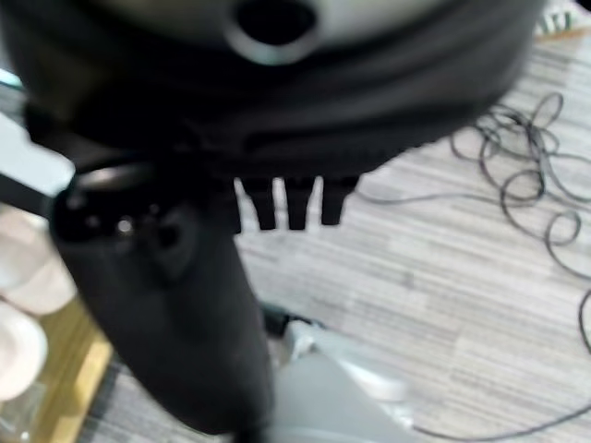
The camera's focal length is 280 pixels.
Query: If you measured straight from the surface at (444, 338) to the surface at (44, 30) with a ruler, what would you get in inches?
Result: 25.4
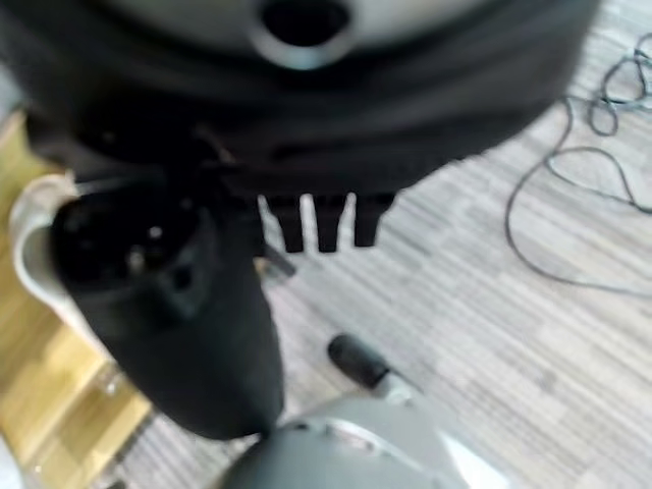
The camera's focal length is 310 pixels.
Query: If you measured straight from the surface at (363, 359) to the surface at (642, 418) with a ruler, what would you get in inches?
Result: 17.2
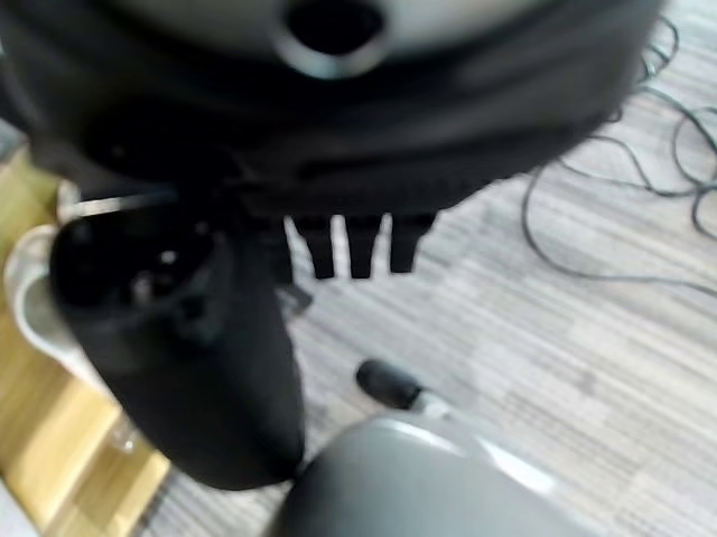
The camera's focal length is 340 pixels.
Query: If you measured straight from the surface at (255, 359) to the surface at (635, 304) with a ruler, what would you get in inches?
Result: 25.8
